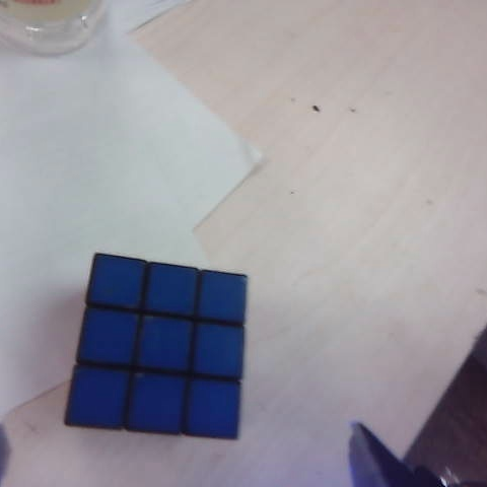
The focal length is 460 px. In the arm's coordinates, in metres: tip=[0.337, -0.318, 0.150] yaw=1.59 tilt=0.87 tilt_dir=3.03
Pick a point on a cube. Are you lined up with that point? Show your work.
Cube: at (156, 396)
Where the gripper would land if lowered vertically: (161, 423)
Gap right in the picture ≈ -0.003 m
Gap up in the picture ≈ 0.008 m
Picture right, in the arm's axes = (cos(yaw), sin(yaw)) = (cos(1.59), sin(1.59)) = (-0.019, 1.000)
Picture up, in the arm's axes = (-sin(yaw), cos(yaw)) = (-1.000, -0.019)
Move = gap right × picture right + gap up × picture up = -0.003 × (-0.019, 1.000) + 0.008 × (-1.000, -0.019) = (-0.008, -0.003) m
New position = tip + move = (0.337, -0.318) + (-0.008, -0.003) = (0.329, -0.321) m
Distance to move = √((-0.008)² + (-0.003)²) = 0.009 m
Lined up (within 0.02 m)? 0.009 < 0.02, so yes
